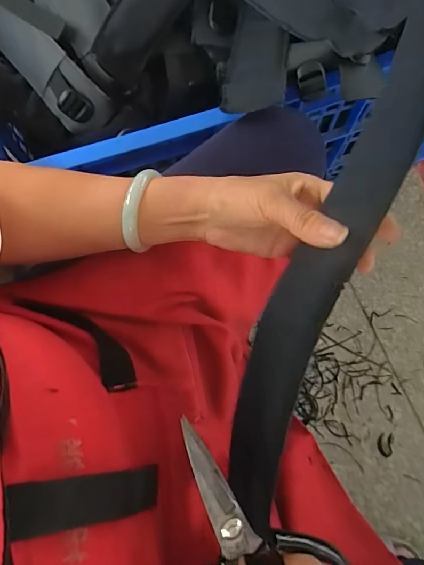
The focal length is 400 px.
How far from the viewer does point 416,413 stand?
0.770 meters

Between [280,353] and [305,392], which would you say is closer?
[280,353]

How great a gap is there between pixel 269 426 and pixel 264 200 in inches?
5.78

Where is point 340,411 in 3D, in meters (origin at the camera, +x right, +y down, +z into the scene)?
(0.239, 0.234, 0.778)

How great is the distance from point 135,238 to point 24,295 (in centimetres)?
11.6

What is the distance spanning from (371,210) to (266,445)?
161mm

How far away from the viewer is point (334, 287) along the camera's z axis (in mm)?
262

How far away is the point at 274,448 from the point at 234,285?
0.510 feet

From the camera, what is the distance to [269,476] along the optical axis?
0.839 feet

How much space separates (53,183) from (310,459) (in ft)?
1.240

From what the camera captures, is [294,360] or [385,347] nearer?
[294,360]

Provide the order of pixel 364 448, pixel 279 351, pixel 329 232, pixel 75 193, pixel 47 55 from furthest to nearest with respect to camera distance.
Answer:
pixel 364 448, pixel 47 55, pixel 75 193, pixel 279 351, pixel 329 232

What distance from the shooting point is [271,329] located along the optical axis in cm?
29.1

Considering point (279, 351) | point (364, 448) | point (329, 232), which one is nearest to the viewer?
point (329, 232)

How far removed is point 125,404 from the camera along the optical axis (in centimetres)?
30.0

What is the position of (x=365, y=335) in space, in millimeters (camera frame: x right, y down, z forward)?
(304, 101, 807)

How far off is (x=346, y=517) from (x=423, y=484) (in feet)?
1.451

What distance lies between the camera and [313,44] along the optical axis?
396 mm

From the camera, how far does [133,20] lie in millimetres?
451

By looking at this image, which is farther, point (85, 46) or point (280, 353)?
point (85, 46)

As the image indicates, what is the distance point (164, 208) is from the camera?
0.310 m

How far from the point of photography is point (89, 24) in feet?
1.551

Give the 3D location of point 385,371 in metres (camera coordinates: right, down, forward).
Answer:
(0.331, 0.164, 0.787)
